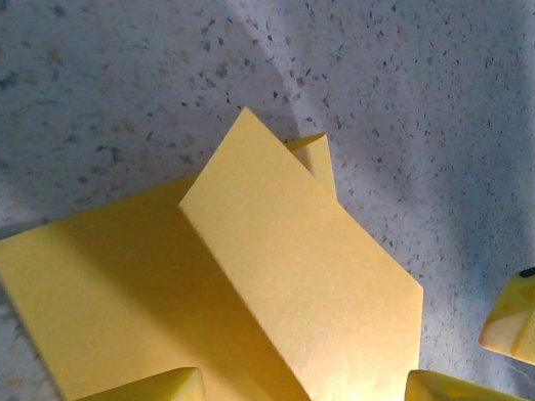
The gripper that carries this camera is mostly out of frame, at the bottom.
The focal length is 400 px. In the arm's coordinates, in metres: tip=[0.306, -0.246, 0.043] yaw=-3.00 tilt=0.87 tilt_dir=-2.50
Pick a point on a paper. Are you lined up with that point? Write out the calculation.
Paper: at (124, 301)
Spot straight below the gripper: (226, 356)
Offset right in the image ~ -0.028 m
Offset up in the image ~ 0.020 m
Image right, in the arm's axes = (cos(yaw), sin(yaw)) = (cos(-3.00), sin(-3.00)) = (-0.990, -0.141)
Image up, in the arm's axes = (-sin(yaw), cos(yaw)) = (0.141, -0.990)
Move = offset right * image right + offset up * image up = -0.028 * (-0.990, -0.141) + 0.020 * (0.141, -0.990) = (0.031, -0.016) m
Target = tip + move = (0.306, -0.246) + (0.031, -0.016) = (0.337, -0.262) m
Length of the move = sqrt(0.031**2 + (-0.016)**2) = 0.035 m
Lined up (within 0.02 m)? 0.035 >= 0.02, so no
